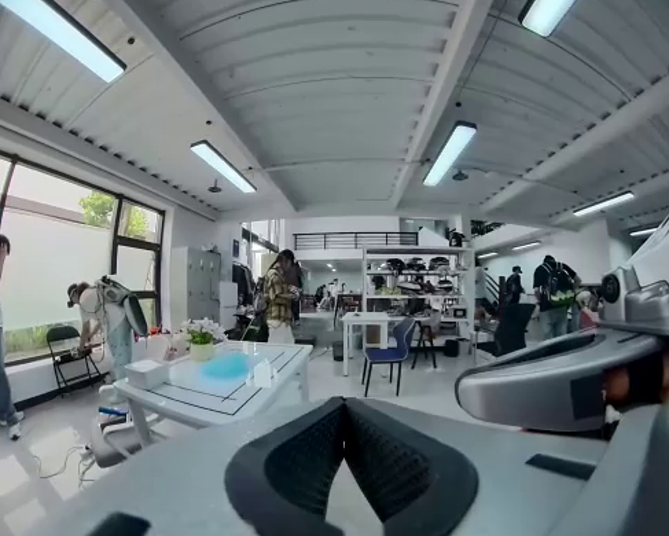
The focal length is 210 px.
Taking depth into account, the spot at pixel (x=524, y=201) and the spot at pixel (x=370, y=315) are 12.7 feet apart.
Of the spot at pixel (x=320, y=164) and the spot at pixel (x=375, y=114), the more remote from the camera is the spot at pixel (x=320, y=164).
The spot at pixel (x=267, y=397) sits 1.9 feet from the camera.
